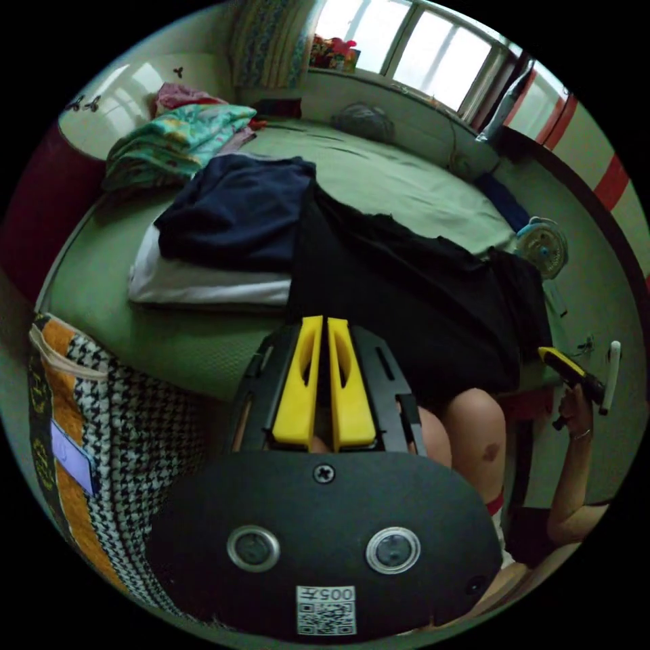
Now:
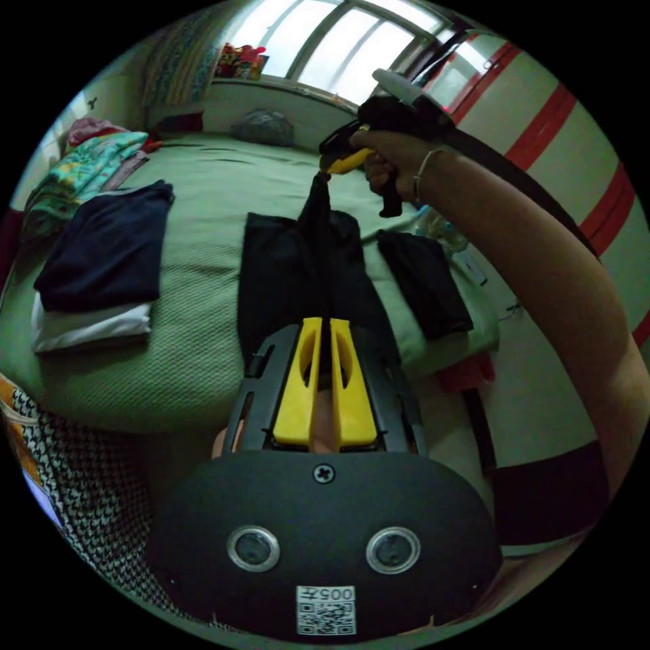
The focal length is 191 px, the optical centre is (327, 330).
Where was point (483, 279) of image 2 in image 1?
[563, 311]
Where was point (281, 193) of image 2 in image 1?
[405, 193]
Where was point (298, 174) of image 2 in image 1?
[408, 174]
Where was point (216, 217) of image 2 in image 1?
[356, 205]
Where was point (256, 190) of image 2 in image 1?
[382, 186]
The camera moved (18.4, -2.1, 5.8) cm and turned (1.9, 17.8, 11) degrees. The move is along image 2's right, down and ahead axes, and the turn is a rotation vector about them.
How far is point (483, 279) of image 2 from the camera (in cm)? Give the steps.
Match in image 1: (563, 311)
Lens distortion: too large to triangulate
Depth ≈ 123.7 cm
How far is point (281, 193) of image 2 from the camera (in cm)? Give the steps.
Match in image 1: (405, 193)
Lens distortion: too large to triangulate
Depth ≈ 63.8 cm
